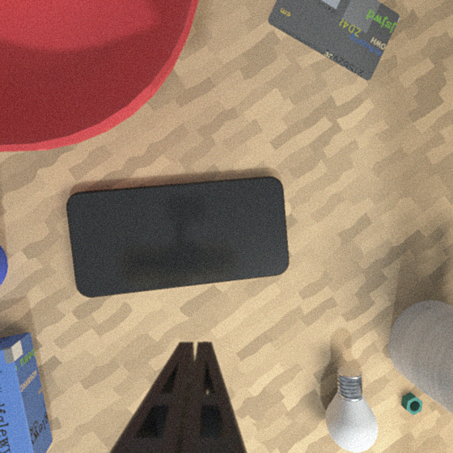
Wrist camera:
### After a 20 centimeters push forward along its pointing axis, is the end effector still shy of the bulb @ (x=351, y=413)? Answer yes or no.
no

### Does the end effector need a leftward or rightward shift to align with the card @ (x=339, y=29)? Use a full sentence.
To line up with the card @ (x=339, y=29), the gripper must shift right.

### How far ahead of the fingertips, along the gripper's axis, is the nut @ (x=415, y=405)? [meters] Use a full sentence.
The axial distance from the jaws to the nut @ (x=415, y=405) is 0.112 meters.

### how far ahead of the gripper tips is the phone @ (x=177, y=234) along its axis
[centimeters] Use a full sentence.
Counting only the direction the gripper points, the phone @ (x=177, y=234) is ahead of the jaw tips by 13.1 centimeters.

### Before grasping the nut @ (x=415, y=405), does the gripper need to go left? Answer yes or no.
no

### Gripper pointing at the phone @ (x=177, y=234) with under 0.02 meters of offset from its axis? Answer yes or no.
no

